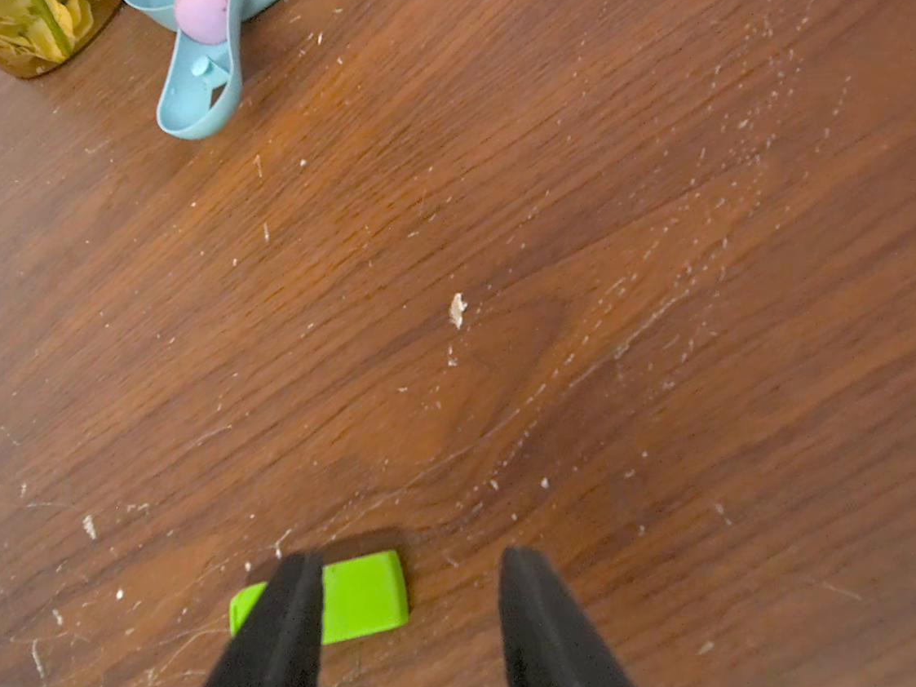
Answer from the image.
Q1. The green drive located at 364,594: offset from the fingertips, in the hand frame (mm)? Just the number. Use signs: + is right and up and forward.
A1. [-8, -60, 40]

